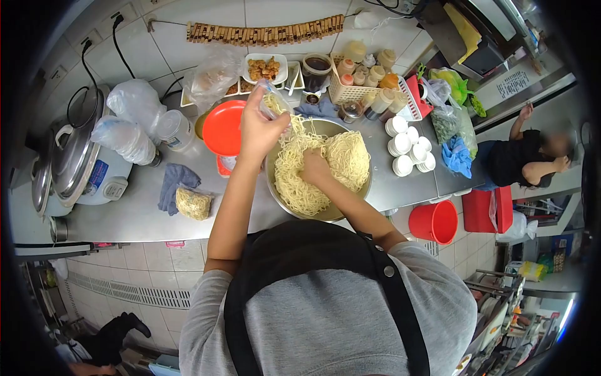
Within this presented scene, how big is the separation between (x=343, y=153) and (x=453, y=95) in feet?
2.792

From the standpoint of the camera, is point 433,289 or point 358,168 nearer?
point 433,289

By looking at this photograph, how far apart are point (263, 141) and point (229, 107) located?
0.269m

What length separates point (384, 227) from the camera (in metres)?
0.385

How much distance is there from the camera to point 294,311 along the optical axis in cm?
17.8

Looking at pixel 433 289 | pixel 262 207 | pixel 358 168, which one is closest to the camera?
pixel 433 289

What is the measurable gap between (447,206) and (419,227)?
11.61 inches

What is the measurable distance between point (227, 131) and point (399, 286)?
48.3cm

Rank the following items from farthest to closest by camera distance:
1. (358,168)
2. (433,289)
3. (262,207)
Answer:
(262,207) > (358,168) > (433,289)

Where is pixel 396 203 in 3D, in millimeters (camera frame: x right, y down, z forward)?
(359, 60, 696)

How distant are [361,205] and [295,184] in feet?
0.630

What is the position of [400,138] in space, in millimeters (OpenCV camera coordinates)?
(356, -182, 634)

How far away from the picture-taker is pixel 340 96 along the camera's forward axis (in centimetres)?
62.4

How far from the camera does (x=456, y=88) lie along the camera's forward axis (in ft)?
2.308

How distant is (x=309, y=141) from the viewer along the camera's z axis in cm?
58.9

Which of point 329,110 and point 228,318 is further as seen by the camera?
point 329,110

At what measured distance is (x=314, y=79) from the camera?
0.618m

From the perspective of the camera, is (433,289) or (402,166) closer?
(433,289)

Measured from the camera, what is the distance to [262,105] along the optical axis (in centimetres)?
29.7

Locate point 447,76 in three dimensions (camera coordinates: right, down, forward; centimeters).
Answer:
(79.5, -62.4, 71.1)

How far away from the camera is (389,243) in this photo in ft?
1.115

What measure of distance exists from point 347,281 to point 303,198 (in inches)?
13.61

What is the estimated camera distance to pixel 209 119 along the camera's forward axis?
0.448 m
